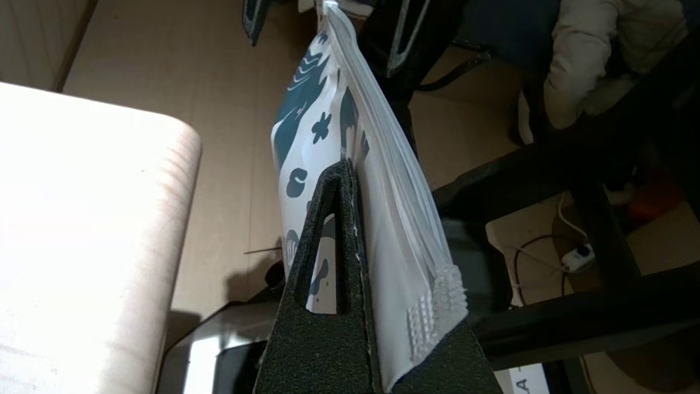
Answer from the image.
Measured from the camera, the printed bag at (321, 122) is 15 centimetres away.
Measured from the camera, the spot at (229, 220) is 125 centimetres away.
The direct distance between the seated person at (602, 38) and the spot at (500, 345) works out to 160 centimetres.
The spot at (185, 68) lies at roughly 148 centimetres from the camera.
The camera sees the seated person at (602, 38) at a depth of 151 centimetres.
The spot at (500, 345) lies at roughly 21 centimetres from the camera.
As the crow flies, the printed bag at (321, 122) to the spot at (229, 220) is 115 centimetres.
